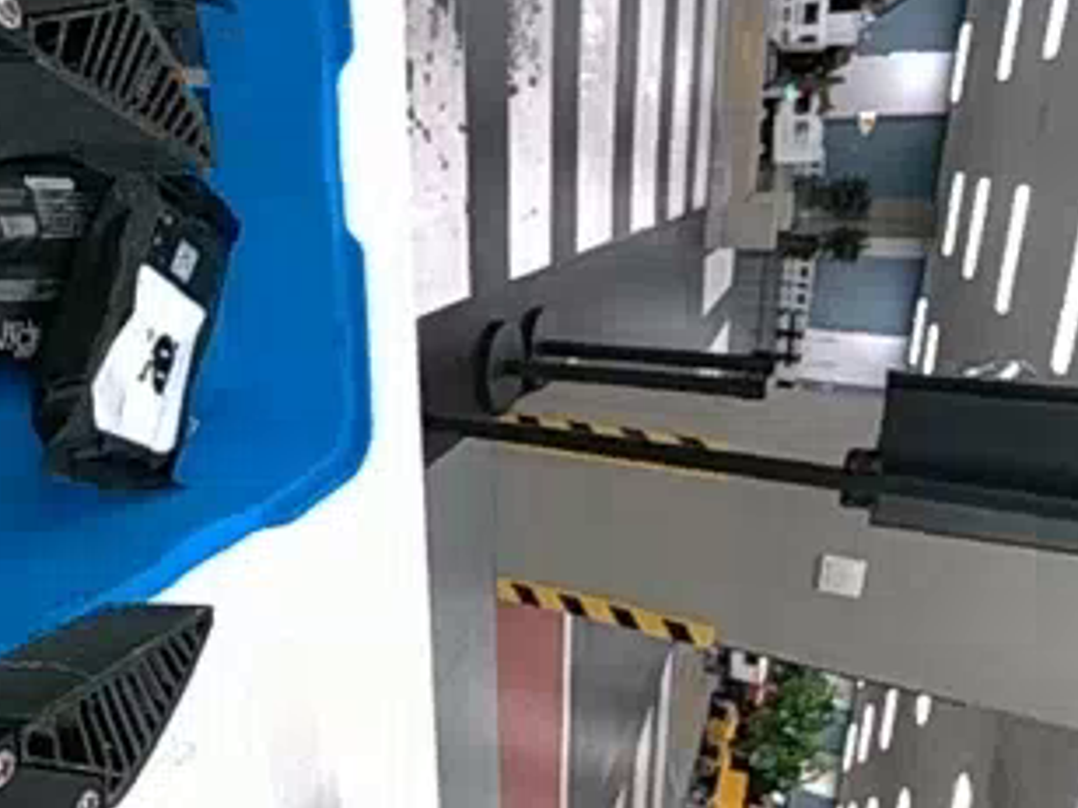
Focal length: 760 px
How far from the white label near (141, 379) is the black pouch near (131, 323)? Give it in m. Format: JSON
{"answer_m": 0.023}
